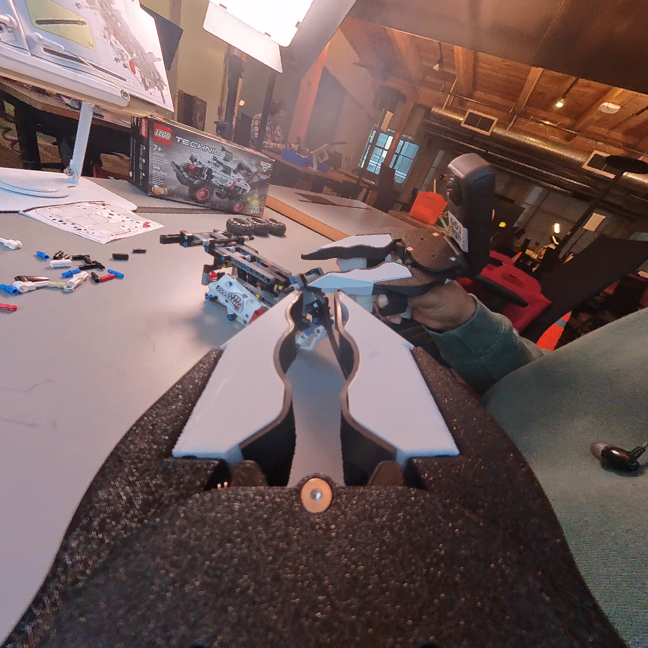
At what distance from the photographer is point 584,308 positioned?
3.202 metres

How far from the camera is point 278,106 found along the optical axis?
106.52 inches

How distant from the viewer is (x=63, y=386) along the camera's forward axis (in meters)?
0.190

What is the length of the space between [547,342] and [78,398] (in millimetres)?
2544

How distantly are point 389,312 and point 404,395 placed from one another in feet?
0.726

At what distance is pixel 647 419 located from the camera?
175 millimetres

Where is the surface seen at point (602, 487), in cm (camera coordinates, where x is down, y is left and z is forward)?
(9.7, -16.5, 16.1)

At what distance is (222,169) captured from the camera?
61.3 cm

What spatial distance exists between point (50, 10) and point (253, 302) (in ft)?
1.446

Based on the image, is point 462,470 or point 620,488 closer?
point 462,470

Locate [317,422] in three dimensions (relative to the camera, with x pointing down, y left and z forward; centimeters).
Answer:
(8.7, 0.6, 24.2)

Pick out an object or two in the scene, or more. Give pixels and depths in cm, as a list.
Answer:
- grey table (87, 368): 20.7 cm
- partly built black Lego chassis (245, 266): 29.2 cm

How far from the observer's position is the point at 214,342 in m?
0.279

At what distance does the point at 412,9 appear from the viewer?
3268mm

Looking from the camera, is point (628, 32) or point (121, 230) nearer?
point (121, 230)

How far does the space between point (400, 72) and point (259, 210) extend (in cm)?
621.5

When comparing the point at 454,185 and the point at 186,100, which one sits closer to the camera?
the point at 454,185

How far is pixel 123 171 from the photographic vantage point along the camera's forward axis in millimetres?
2091
